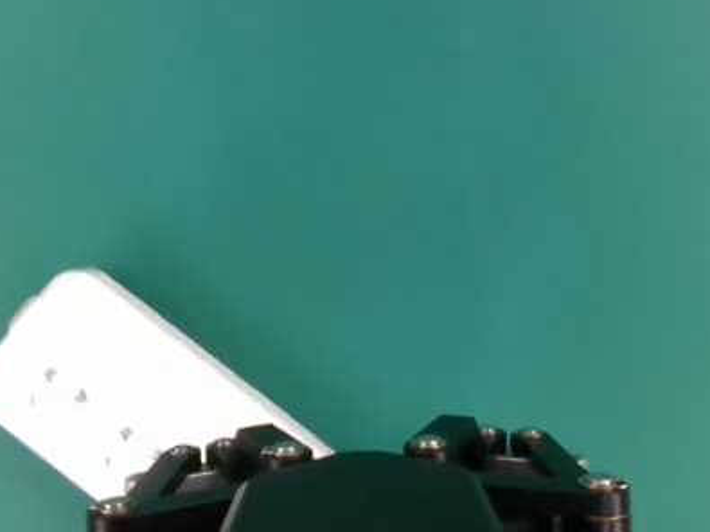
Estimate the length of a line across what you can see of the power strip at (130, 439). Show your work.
Real size ≈ 7.8 cm
Edge pixels: (88, 494), (200, 349)
Apparent size = √((200 - 88)² + (494 - 349)²) = 183 px
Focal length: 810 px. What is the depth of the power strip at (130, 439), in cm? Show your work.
Depth = focal length × real size / apparent size = 810 × 7.8 / 183 = 34.5 cm
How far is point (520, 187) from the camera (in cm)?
38.2
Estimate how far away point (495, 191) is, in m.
0.38
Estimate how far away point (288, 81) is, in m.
0.38
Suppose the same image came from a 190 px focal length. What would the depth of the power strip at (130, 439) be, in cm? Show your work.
Depth = focal length × real size / apparent size = 190 × 7.8 / 183 = 8.1 cm
